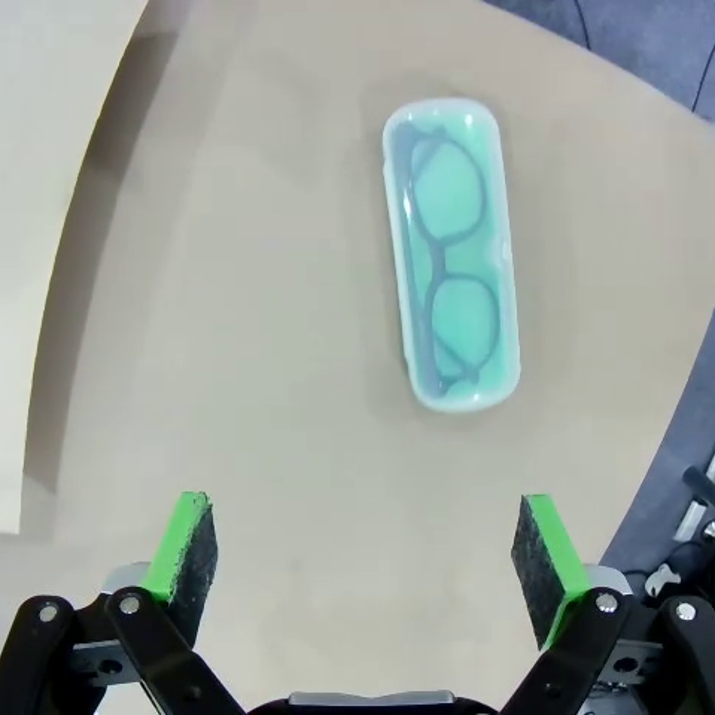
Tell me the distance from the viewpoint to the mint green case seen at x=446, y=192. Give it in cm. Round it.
Looks like 27 cm.
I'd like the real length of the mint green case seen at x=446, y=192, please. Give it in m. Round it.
0.17 m.
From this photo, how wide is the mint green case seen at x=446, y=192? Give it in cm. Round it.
It measures about 6 cm.
